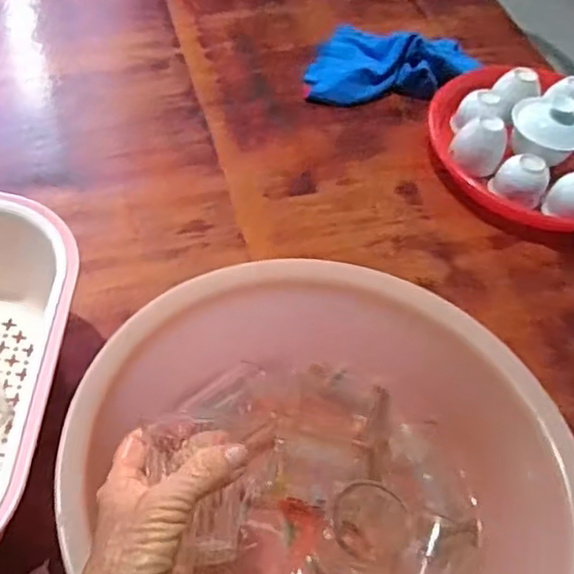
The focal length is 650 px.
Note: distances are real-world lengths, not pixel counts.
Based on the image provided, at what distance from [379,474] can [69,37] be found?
64.1 cm

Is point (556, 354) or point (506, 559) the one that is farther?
point (556, 354)

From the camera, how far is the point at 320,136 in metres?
0.749

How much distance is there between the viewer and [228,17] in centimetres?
87.7

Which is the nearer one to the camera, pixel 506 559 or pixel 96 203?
pixel 506 559

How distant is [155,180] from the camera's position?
0.688 metres

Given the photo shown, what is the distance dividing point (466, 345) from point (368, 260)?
179 millimetres

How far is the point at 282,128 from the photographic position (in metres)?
0.752

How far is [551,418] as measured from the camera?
462mm

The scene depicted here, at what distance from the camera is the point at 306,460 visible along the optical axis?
1.670 feet

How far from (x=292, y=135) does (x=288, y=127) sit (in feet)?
0.048

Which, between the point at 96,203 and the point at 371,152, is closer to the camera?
the point at 96,203

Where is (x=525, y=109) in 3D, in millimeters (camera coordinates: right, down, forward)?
(244, -183, 748)

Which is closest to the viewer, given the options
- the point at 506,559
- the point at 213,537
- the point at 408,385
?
the point at 213,537

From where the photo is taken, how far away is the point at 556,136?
73.8 cm

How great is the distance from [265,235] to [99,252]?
16.5 cm

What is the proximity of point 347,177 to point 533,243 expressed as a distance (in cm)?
19.4

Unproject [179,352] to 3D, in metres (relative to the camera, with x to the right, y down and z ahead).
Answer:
(-0.084, 0.050, 0.486)

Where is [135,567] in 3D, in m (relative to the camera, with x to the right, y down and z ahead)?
(-0.074, 0.137, 0.304)

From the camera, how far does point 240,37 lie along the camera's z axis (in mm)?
854

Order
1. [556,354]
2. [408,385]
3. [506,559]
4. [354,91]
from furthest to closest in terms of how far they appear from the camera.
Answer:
[354,91] → [556,354] → [408,385] → [506,559]

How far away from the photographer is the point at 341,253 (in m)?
0.657

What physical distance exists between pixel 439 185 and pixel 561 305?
0.173 metres
